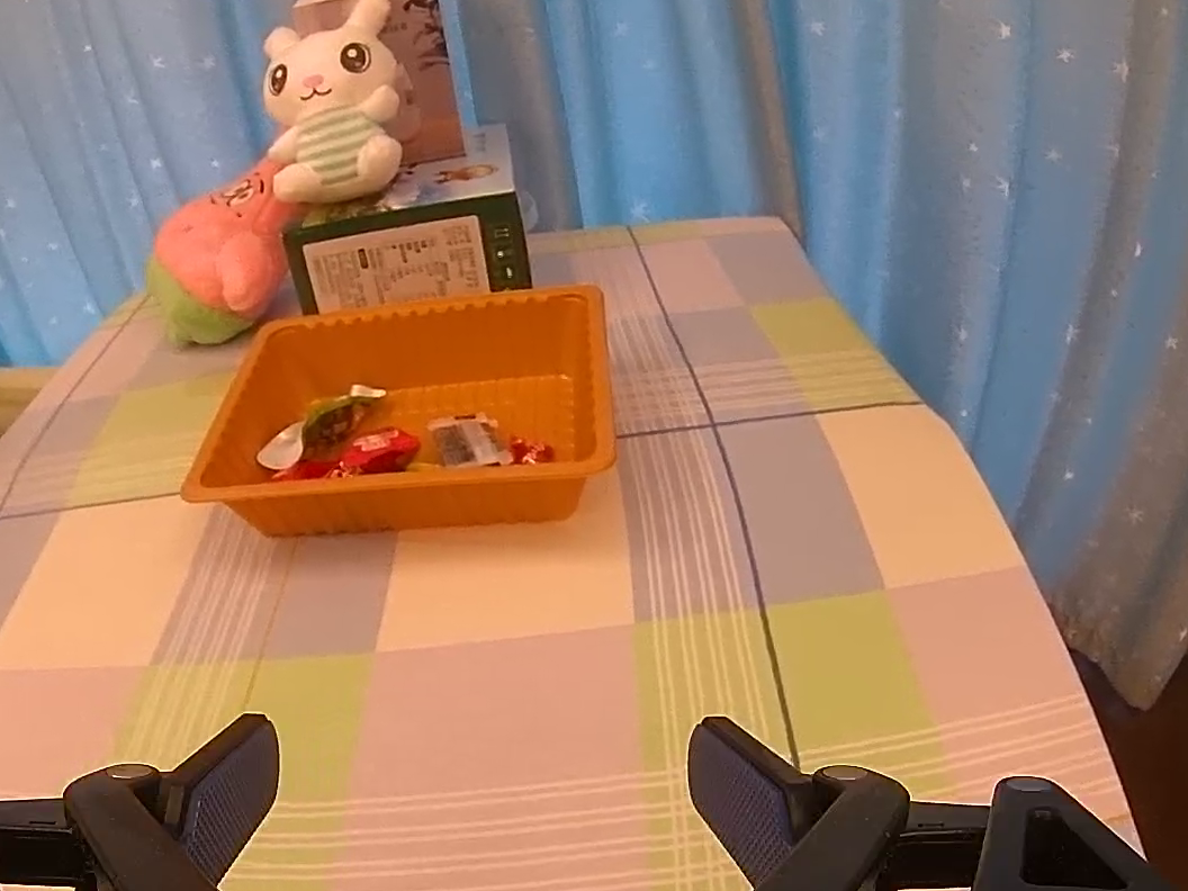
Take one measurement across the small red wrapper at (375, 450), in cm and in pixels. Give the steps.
Physical size ≈ 5.1 cm
Opposite edges: (342, 453), (418, 448)
Size in the image = √((418 - 342)² + (453 - 448)²) = 76 px
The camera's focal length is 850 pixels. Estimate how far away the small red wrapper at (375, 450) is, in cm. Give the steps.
Distance from the camera = focal length · physical size / size in the image = 850 · 5.1 / 76 = 57.0 cm
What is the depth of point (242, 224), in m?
0.764
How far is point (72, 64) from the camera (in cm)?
100.1
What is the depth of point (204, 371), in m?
0.766
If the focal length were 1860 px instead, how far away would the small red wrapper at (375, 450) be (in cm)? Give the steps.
Distance from the camera = focal length · physical size / size in the image = 1860 · 5.1 / 76 = 124.8 cm
